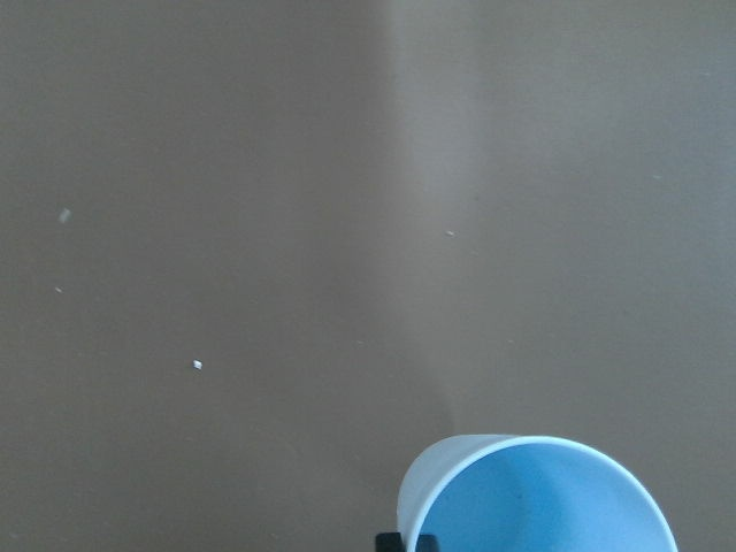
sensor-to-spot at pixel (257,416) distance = 26.0 cm.
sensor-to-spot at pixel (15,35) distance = 26.9 cm.
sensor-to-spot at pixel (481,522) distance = 24.5 cm.
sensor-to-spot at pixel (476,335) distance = 27.9 cm.
